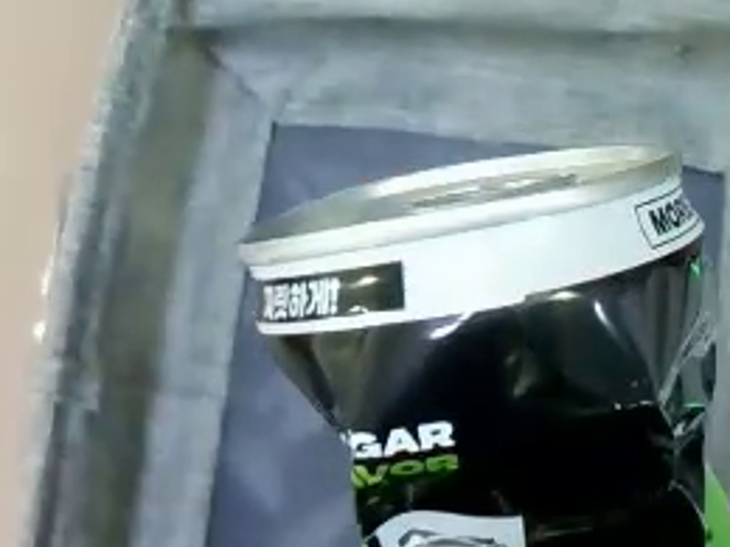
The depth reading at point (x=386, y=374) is 10.8 centimetres.
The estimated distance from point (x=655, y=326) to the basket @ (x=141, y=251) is 23.8 centimetres.
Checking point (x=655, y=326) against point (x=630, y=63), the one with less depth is point (x=655, y=326).
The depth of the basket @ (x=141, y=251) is 32.0 centimetres.
